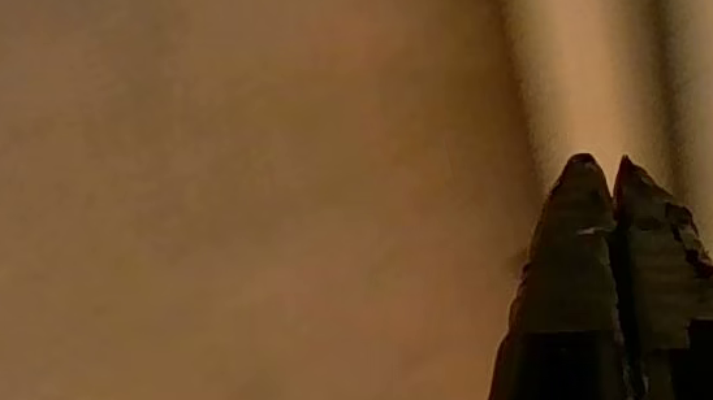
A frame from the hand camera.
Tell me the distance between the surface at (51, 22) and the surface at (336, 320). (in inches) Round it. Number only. 10
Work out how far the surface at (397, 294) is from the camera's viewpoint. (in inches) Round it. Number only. 24
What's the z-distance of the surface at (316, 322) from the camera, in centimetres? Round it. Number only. 61
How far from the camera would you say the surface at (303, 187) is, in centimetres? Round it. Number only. 58
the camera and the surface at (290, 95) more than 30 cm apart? Yep
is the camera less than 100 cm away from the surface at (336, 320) Yep
